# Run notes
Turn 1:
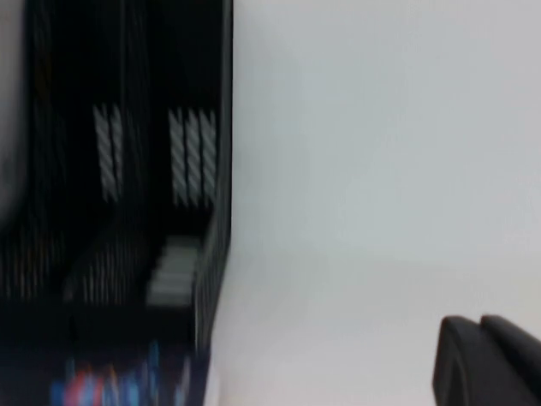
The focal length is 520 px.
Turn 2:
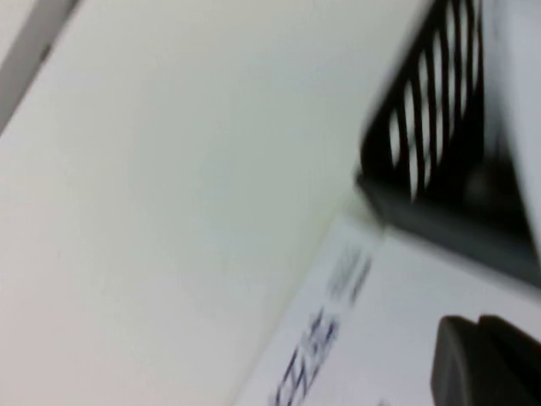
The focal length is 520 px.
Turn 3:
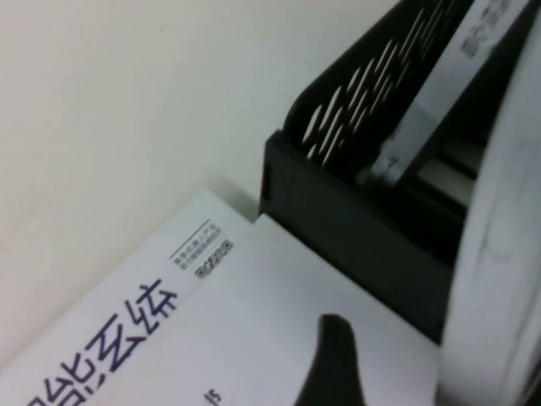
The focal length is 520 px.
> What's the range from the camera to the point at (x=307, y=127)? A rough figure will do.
194 mm
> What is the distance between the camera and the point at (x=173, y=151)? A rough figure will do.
277 mm
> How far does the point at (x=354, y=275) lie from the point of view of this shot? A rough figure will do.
201 mm
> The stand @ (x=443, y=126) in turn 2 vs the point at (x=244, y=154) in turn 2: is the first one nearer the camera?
Yes
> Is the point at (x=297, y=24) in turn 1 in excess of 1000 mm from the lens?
No
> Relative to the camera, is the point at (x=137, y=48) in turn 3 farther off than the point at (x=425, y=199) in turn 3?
Yes
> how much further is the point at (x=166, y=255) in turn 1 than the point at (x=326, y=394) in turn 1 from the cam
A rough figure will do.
174 mm
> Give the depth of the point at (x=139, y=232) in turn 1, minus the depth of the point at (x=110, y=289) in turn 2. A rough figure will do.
173 mm
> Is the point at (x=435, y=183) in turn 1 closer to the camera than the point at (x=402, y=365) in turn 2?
No
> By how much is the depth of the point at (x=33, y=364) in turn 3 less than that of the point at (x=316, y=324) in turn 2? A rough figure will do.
58 mm
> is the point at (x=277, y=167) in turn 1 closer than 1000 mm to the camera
Yes
